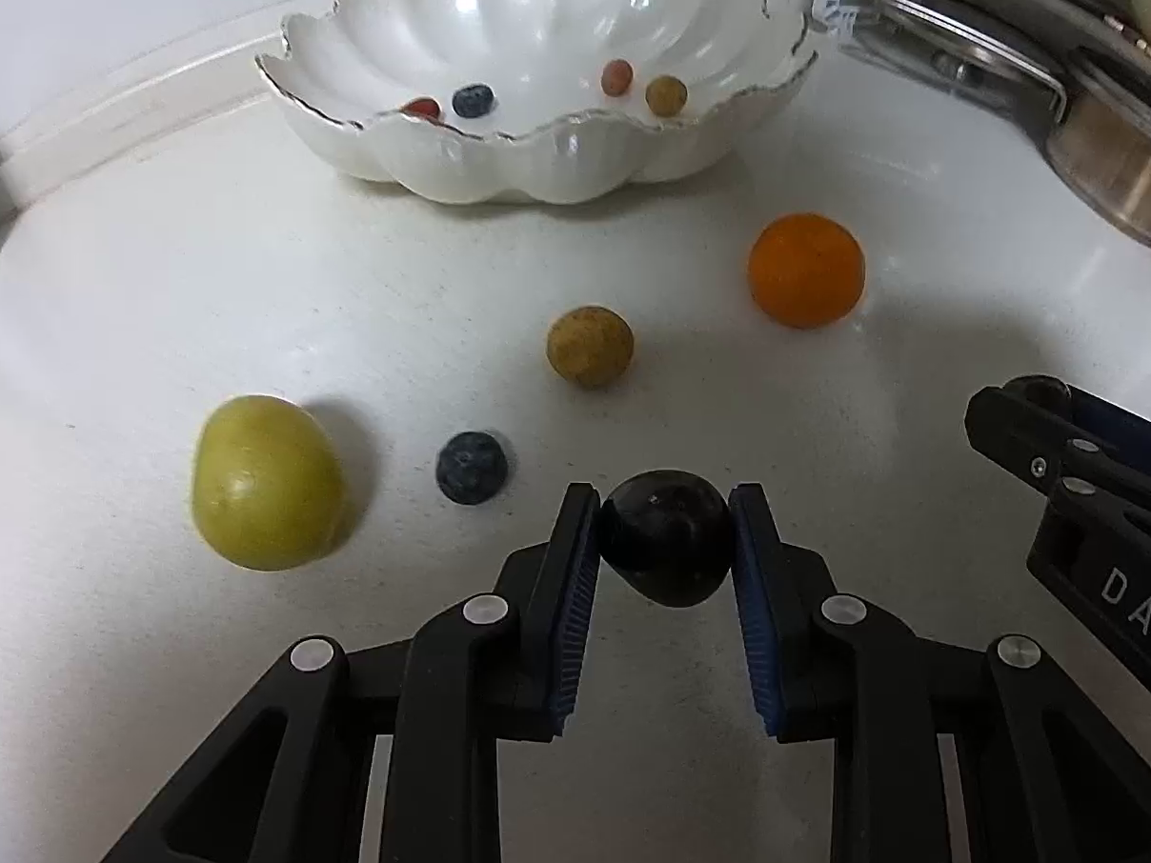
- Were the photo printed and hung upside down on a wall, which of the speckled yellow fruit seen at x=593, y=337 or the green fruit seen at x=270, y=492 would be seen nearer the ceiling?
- the green fruit
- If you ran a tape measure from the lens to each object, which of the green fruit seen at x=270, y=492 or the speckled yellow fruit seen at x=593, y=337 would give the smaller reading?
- the green fruit
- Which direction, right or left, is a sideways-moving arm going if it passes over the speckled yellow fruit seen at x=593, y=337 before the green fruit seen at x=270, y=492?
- left
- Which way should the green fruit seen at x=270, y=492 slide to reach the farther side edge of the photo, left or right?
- right
